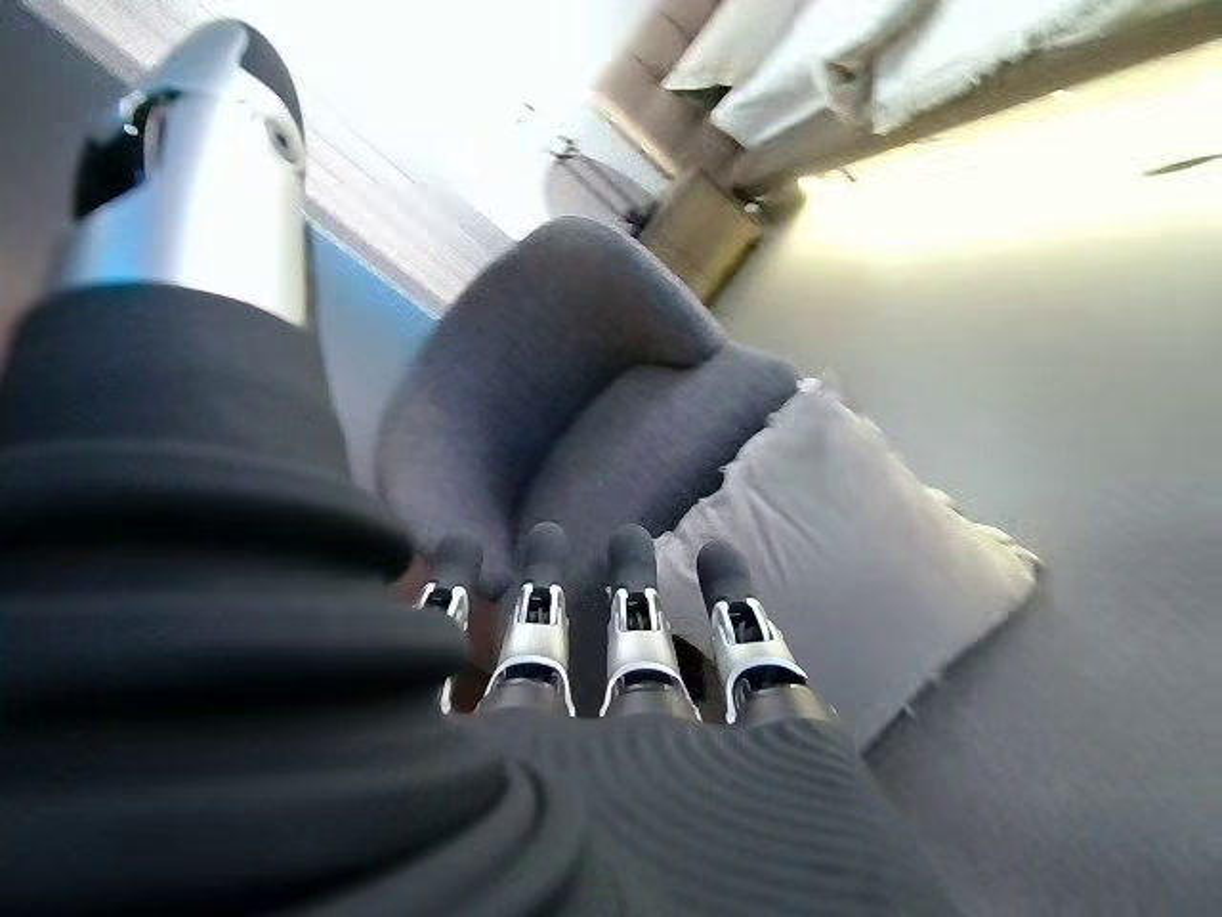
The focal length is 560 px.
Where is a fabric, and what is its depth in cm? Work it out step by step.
Position in the image: (881, 583)
Edge pixels: (722, 486), (943, 668)
Size in pixels = sqrt((943 - 722)**2 + (668 - 486)**2) = 286 px
Real size ~ 34.8 cm
Distance = focal length * real size / size in pixels = 560 * 34.8 / 286 = 68.1 cm
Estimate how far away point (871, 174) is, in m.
1.565
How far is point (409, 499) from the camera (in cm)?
101.1
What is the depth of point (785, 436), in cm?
70.2
